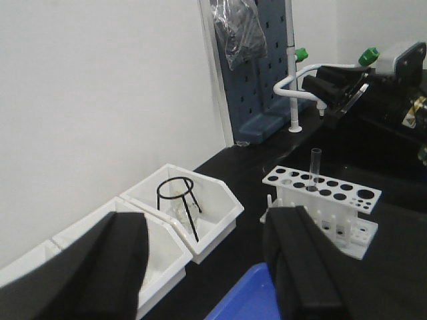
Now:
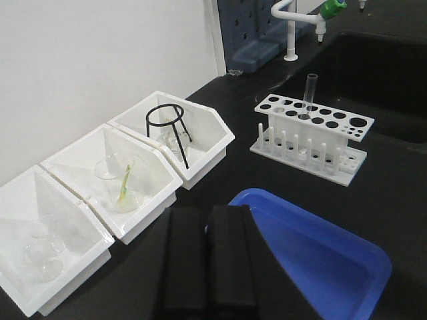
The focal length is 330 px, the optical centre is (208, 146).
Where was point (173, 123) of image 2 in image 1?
[183, 195]
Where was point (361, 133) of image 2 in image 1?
[369, 205]
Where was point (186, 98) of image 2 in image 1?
[195, 169]
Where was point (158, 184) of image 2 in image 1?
[168, 258]
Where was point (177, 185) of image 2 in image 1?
[187, 260]
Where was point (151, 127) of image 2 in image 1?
[161, 199]
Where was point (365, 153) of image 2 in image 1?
[376, 224]
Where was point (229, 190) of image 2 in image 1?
[240, 264]
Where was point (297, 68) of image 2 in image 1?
[302, 139]
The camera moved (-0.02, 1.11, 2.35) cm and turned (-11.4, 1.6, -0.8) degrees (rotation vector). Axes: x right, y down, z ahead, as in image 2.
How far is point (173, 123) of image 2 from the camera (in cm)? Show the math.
Match in image 1: (183, 195)
Lens distortion: small
With the camera's turn undone = (183, 195) rotated by (11.4, -1.6, 0.8) degrees = (174, 129)
Shift in y = 129 - 123 = 6 px, too small to triangulate
Depth ~ 64.1 cm
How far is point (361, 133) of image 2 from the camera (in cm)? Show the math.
Match in image 1: (369, 205)
Lens distortion: small
With the camera's turn undone = (369, 205) rotated by (11.4, -1.6, 0.8) degrees = (355, 140)
Shift in y = 140 - 133 = 7 px, too small to triangulate
Depth ~ 59.2 cm
